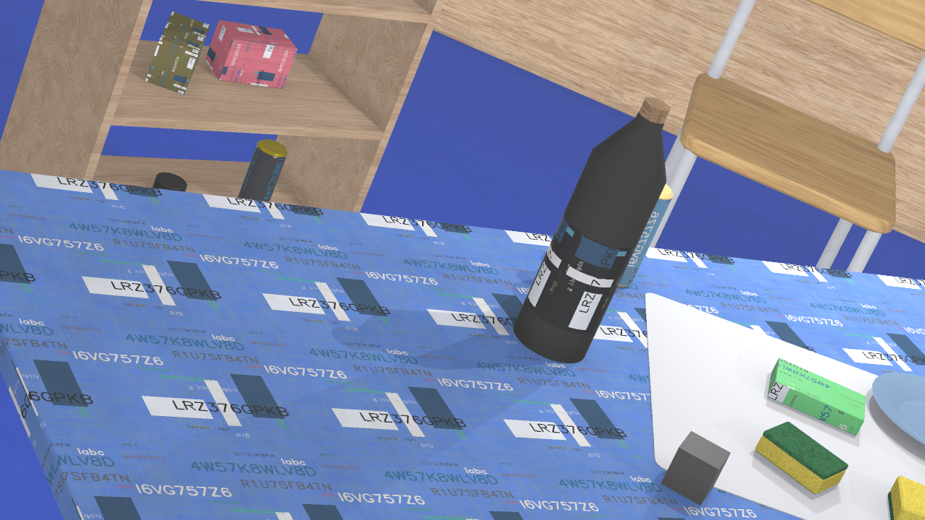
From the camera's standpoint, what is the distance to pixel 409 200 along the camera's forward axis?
457.0 cm

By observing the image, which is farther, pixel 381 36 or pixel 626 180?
pixel 381 36

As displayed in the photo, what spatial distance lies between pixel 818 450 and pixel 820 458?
17 millimetres

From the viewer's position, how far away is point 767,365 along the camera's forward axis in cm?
264.5

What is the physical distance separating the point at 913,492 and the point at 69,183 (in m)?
0.988

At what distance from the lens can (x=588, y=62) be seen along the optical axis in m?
5.449

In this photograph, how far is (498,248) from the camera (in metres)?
2.650

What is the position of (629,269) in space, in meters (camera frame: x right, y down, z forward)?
(0.203, 0.012, 2.669)

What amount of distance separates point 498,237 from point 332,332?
416 mm

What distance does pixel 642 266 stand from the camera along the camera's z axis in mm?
2763

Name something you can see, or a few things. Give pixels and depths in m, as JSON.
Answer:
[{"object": "bottle", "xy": [595, 238], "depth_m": 2.384}, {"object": "cube", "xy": [695, 468], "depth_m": 2.279}]

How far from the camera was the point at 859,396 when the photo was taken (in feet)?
8.561

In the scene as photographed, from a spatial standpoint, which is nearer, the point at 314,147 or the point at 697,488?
the point at 697,488

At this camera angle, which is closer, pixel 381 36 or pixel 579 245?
pixel 579 245

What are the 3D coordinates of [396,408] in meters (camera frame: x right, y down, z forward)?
(-0.067, 0.151, 2.233)

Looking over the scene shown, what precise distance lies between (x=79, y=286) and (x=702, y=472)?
666 millimetres

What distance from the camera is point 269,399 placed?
215.6 centimetres

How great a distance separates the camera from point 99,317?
7.125ft
